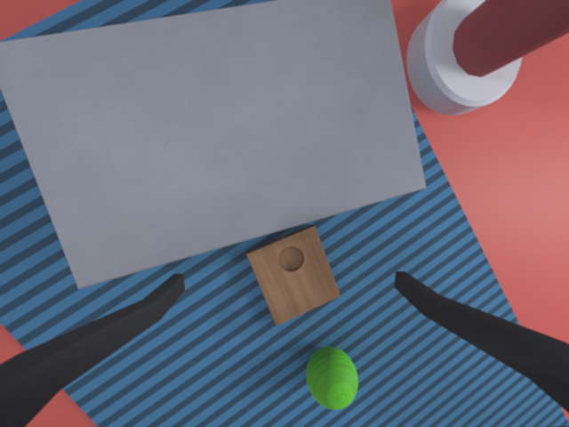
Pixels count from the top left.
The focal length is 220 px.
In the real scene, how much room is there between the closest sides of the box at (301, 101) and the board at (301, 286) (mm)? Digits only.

15

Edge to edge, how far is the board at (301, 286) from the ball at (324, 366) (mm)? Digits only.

32

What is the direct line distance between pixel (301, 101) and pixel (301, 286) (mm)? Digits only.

132

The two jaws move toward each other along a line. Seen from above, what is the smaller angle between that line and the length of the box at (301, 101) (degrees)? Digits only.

15

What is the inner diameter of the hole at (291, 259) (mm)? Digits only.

20

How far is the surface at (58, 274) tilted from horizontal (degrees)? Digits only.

0

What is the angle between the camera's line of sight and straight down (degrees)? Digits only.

10

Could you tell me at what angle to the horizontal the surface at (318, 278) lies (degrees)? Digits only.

0

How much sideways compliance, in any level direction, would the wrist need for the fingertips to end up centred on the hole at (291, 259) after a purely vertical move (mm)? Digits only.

12

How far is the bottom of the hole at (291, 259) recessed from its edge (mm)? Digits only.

6

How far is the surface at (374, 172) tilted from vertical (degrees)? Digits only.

90

